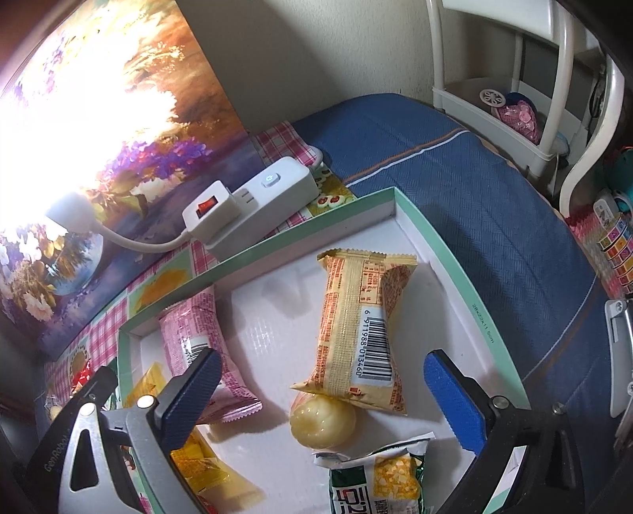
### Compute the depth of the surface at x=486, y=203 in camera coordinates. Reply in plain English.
Roughly 6.9 inches.

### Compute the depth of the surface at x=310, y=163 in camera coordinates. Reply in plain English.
Roughly 9.4 inches.

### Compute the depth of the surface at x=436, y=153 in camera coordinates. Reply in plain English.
Roughly 8.4 inches.

